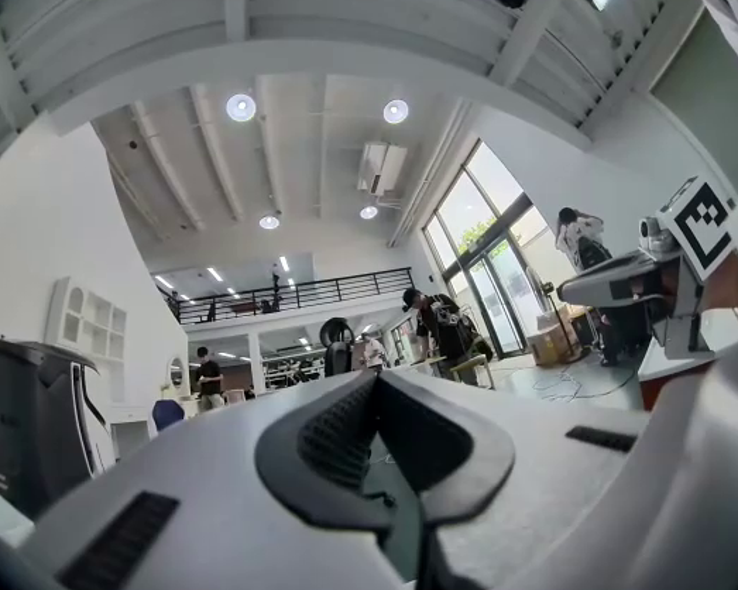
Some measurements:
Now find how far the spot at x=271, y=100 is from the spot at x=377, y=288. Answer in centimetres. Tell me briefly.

The straight-line distance between the spot at x=377, y=288 and the spot at x=271, y=100 is 591.1 centimetres.

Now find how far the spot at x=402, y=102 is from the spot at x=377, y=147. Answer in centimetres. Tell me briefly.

The straight-line distance between the spot at x=377, y=147 and the spot at x=402, y=102 is 120.8 centimetres.

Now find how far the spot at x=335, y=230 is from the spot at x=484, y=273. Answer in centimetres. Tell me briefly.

The straight-line distance between the spot at x=484, y=273 and the spot at x=335, y=230 is 501.6 centimetres.

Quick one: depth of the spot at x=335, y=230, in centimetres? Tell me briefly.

The camera sees the spot at x=335, y=230 at a depth of 717.0 centimetres.

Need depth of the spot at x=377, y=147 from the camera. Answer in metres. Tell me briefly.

The spot at x=377, y=147 is at a depth of 4.124 metres.

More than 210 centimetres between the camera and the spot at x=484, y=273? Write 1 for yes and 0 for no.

1

